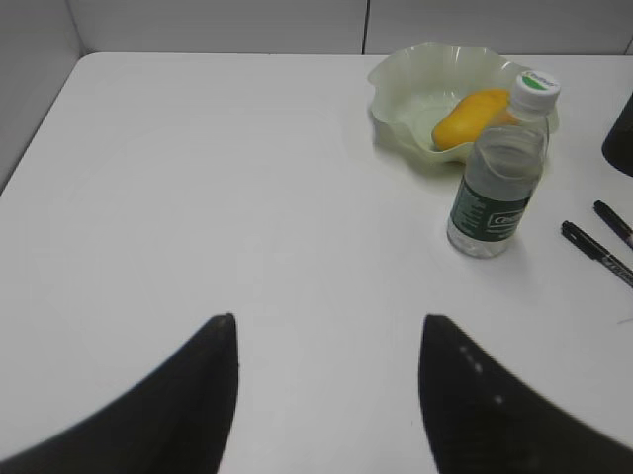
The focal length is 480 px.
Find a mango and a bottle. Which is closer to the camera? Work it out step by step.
Mango: at (462, 125), depth ~ 51.2 cm
Bottle: at (504, 165), depth ~ 37.5 cm
Comparison: 37.5 < 51.2
Closer to the camera: bottle
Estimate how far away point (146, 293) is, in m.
0.41
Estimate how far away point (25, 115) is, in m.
0.53
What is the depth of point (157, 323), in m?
0.39
